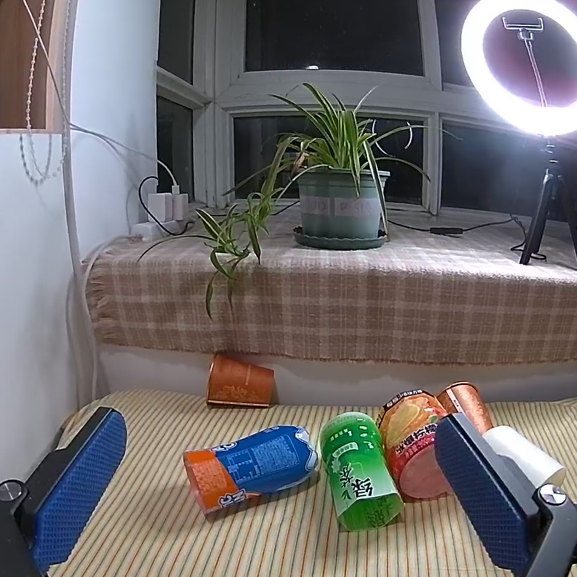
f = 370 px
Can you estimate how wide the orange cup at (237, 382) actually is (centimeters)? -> Around 5.8 cm
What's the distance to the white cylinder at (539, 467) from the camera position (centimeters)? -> Around 25.4 cm
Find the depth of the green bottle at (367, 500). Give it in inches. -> Around 10.8 in
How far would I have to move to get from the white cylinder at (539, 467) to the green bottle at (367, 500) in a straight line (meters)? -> Around 0.165 m
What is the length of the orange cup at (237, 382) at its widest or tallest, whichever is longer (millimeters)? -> Around 84 mm
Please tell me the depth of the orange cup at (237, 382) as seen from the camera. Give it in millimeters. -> Around 472 mm
